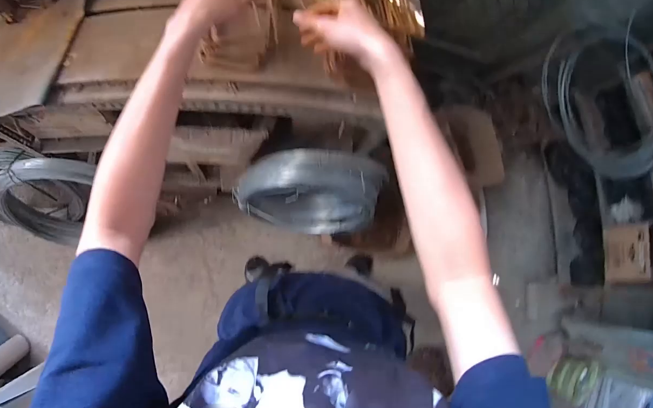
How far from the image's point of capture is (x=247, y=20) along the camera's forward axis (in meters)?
0.466

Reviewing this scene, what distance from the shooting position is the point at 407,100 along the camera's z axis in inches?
12.18

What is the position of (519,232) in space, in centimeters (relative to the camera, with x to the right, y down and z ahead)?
(120.2, 15.0, 179.6)

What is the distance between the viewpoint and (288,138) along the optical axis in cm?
80.9

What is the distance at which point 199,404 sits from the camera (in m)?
0.182

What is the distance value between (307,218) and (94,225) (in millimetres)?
757

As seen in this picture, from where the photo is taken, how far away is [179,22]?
0.285 metres

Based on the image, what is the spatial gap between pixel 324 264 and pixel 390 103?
1269 mm

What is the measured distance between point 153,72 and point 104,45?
32.4cm

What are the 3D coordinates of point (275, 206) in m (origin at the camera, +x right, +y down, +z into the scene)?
(-0.146, 0.006, 0.943)

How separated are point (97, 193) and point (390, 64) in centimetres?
30.3

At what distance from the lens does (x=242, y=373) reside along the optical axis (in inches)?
9.06

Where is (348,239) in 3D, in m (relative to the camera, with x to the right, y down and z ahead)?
(0.101, 0.157, 1.485)

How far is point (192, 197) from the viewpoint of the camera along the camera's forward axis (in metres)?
1.407

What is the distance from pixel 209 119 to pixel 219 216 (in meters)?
0.723

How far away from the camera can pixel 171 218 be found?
1.391m

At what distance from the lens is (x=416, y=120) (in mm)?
309
